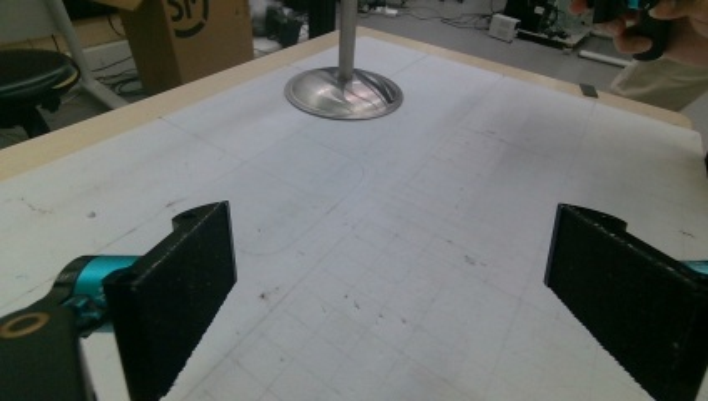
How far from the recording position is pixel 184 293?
6.9 cm

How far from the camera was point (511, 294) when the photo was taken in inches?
9.62

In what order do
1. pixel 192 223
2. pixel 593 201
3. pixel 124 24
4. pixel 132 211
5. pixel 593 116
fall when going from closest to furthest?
pixel 192 223 → pixel 132 211 → pixel 593 201 → pixel 593 116 → pixel 124 24

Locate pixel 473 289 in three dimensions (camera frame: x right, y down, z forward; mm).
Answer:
(81, 61, 245)

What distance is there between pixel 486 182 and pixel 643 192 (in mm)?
155

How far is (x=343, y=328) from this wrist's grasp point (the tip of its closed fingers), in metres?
0.127

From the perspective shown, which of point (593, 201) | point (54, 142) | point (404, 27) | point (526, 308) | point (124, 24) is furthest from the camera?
point (404, 27)

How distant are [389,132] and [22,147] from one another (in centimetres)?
36.0

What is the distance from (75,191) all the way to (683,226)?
0.513 m

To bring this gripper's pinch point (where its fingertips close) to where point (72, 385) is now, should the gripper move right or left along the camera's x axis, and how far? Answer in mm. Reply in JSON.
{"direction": "left", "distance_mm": 44}

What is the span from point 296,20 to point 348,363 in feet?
8.438

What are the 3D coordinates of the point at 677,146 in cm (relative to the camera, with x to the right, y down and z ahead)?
(37.9, -6.4, 42.2)

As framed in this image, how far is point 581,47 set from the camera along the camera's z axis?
292.8cm

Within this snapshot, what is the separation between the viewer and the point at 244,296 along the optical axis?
0.230 metres

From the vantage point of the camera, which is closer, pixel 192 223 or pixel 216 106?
pixel 192 223

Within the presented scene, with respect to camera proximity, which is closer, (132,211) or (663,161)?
(132,211)

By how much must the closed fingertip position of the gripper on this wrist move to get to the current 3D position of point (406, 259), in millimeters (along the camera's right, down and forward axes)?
(28, 35, 148)

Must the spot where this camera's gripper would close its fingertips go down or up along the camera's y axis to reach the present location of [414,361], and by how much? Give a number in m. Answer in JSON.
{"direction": "down", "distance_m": 0.084}

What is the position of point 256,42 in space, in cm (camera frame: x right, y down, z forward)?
(-63.7, -102.8, 235.0)

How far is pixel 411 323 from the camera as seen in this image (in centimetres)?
22.4

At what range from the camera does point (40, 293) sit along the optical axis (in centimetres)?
22.3

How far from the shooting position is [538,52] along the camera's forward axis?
2824mm

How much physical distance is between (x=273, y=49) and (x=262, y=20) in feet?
0.904

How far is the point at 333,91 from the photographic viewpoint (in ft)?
1.477

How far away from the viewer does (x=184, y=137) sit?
1.187ft

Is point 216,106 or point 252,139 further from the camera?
point 216,106

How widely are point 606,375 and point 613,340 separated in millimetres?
177
